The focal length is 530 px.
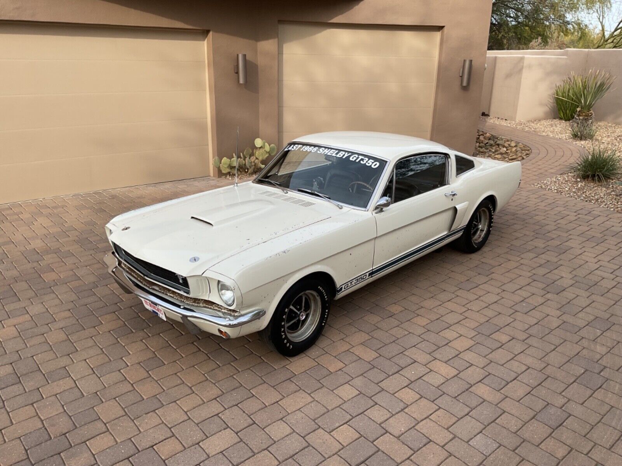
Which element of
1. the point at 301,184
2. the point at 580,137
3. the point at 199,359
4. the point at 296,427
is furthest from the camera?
the point at 580,137

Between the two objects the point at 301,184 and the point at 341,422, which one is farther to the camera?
the point at 301,184

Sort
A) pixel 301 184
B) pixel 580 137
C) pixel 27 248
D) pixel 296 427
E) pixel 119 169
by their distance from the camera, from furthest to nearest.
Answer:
1. pixel 580 137
2. pixel 119 169
3. pixel 27 248
4. pixel 301 184
5. pixel 296 427

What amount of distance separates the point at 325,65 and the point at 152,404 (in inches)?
308

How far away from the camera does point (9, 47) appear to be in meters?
7.53

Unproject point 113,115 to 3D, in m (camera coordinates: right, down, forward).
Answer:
(-3.19, -1.91, 8.55)

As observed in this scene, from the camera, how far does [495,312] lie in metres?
5.10

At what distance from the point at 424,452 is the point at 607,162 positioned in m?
8.06

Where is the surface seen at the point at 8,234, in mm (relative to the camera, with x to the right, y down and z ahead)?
(-3867, 22, 6762)

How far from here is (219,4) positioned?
29.0 ft

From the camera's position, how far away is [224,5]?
8914 mm

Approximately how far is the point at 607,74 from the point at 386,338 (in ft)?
45.7

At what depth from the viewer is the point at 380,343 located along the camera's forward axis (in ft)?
14.9

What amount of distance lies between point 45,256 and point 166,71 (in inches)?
161

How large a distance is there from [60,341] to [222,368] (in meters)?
1.47

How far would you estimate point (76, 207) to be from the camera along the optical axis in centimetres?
789

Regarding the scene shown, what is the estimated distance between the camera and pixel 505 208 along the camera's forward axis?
8.33 m

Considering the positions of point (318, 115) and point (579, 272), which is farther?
point (318, 115)

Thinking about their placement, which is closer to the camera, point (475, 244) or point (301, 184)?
point (301, 184)

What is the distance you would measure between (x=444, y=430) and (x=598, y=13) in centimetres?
2779

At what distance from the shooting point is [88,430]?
11.5 ft

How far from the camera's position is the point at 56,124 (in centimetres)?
811

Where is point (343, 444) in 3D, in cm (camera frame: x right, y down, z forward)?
(21, 136, 341)
